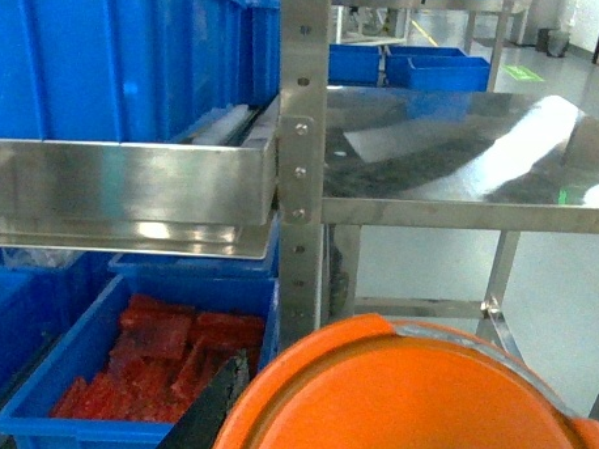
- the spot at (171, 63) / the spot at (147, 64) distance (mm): 49
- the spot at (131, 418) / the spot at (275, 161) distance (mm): 511
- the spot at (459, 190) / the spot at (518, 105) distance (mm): 522
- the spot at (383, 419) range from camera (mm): 65
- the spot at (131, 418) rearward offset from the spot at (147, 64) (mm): 388
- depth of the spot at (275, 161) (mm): 572
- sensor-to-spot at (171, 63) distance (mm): 478
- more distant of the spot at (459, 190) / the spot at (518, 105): spot at (518, 105)
